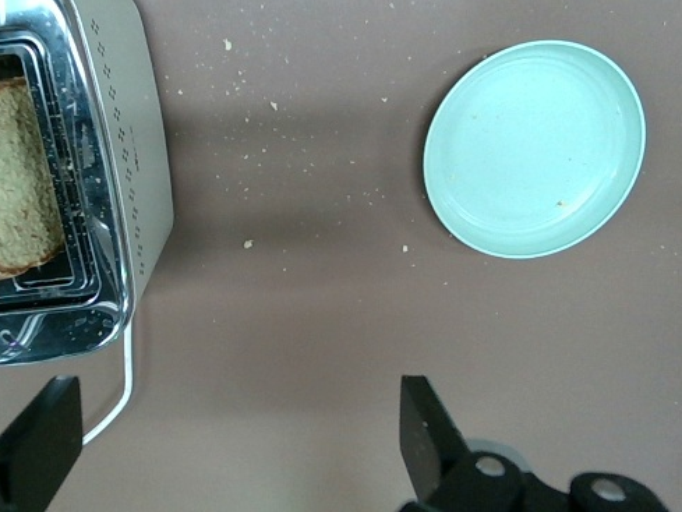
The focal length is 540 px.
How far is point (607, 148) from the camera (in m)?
0.495
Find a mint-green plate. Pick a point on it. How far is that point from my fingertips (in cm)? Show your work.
Where the fingertips would meet: at (242, 387), depth ≈ 16.4 cm
Mint-green plate: at (533, 152), depth ≈ 49.7 cm
Forward = object depth - fingertip depth = 49.7 - 16.4 = 33.3 cm
Right of the fingertips ≈ 24.7 cm
Down from the fingertips ≈ -9.0 cm
Straight-line distance = √(forward² + right² + down²) = √(33.3² + 24.7² + (-9.0)²) = 42.4 cm
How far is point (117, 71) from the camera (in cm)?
34.7
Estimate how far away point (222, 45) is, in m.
0.465
